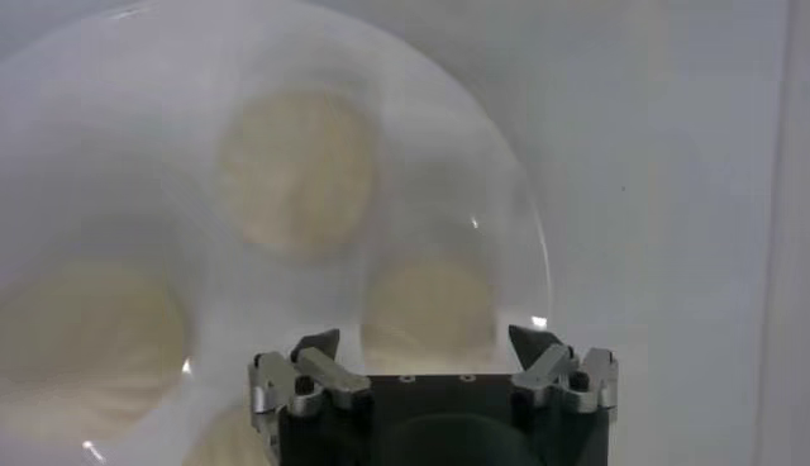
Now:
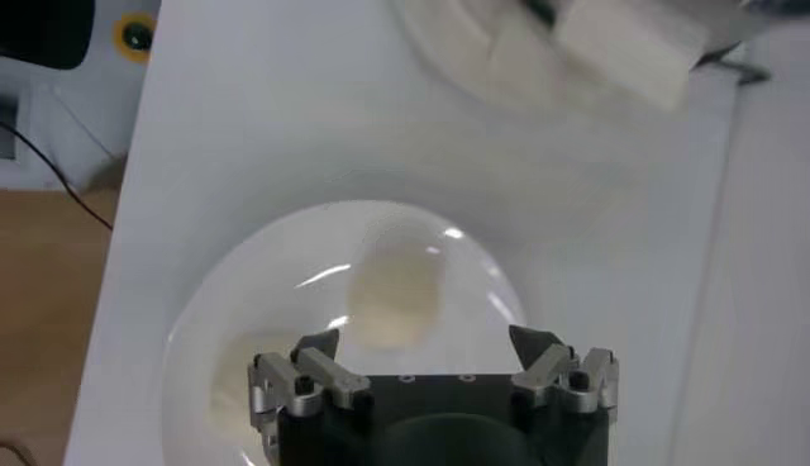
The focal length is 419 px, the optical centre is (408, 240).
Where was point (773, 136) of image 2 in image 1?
out of view
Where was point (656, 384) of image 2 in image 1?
[735, 264]
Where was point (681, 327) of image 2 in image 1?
[762, 177]
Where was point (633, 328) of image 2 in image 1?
[692, 186]
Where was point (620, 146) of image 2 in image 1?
out of view
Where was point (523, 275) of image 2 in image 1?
[513, 120]
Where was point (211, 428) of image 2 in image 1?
[22, 432]
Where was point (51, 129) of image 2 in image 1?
out of view
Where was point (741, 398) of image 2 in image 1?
out of view
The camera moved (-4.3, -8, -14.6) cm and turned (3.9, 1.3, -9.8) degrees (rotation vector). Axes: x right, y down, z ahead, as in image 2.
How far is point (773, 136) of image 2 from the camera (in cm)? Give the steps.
In image 1: out of view, so can't triangulate
Depth ≈ 47.7 cm
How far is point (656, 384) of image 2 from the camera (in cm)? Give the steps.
In image 1: (735, 264)
Lens distortion: small
Without the rotation = (735, 264) rotated by (-3.9, -1.3, 9.8) degrees = (712, 346)
Shift in x = 712 − 656 = 56 px
Pixels from centre = 712 − 408 = 304 px
Depth = (focal length × move right − pixels from centre × move ahead) ÷ shift = (419 × (-4.3) − 304 × (-14.6)) ÷ 56 = (-1801.7 − (-4438.4)) ÷ 56 = 2636.7 ÷ 56 = 47.1 cm
